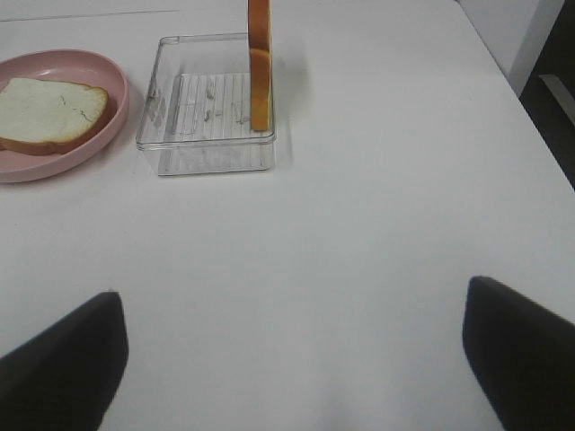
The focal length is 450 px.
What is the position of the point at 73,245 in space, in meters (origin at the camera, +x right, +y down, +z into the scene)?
(-0.191, 0.041, 0.404)

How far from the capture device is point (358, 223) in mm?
411

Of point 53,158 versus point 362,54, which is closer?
point 53,158

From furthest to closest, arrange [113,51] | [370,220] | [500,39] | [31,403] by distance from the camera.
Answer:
1. [113,51]
2. [500,39]
3. [370,220]
4. [31,403]

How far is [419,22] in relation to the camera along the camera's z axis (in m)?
0.630

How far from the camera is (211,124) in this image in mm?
505

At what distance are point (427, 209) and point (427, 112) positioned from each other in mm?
142

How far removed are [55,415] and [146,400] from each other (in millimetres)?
256

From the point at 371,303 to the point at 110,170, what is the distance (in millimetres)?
292

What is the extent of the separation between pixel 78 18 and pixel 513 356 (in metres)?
0.747

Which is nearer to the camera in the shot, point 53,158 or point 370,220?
point 370,220

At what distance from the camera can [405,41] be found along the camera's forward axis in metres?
0.600

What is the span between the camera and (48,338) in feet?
0.301

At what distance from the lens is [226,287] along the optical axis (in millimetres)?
372

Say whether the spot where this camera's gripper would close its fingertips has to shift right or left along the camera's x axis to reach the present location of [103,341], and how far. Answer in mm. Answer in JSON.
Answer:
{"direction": "left", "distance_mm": 43}

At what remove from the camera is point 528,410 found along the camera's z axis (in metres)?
0.094

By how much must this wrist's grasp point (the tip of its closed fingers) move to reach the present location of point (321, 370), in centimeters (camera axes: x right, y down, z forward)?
(2.4, 9.2, 20.5)

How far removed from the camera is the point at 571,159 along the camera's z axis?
1.516 metres

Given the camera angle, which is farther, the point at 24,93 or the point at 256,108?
the point at 24,93

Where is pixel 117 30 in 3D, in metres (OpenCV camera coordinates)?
(-0.244, -0.242, 0.650)

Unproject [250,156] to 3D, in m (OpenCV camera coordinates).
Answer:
(-0.037, -0.042, 0.439)

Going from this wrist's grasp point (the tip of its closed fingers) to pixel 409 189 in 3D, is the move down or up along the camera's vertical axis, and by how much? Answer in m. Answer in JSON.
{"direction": "up", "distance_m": 0.041}

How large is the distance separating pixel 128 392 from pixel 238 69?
1.286 ft

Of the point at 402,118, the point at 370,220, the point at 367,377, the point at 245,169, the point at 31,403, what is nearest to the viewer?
the point at 31,403

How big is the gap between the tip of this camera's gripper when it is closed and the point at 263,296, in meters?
0.250

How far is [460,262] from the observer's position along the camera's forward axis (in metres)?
0.381

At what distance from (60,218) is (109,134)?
0.101 metres
